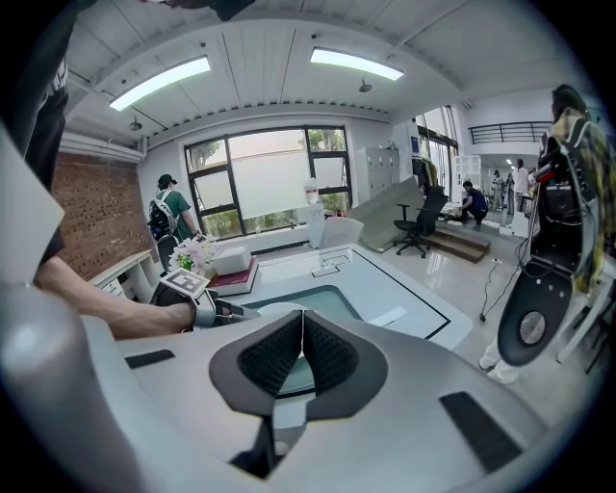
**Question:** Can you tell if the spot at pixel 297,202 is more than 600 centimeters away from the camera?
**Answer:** nope

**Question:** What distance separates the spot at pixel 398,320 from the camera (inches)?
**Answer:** 10.5 inches

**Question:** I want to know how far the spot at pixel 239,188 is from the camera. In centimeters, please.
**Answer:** 282.7 centimeters

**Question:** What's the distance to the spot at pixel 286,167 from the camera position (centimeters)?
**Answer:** 291.3 centimeters

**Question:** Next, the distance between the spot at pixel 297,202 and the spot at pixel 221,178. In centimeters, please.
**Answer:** 173.6 centimeters

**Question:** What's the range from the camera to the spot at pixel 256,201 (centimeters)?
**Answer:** 298.2 centimeters

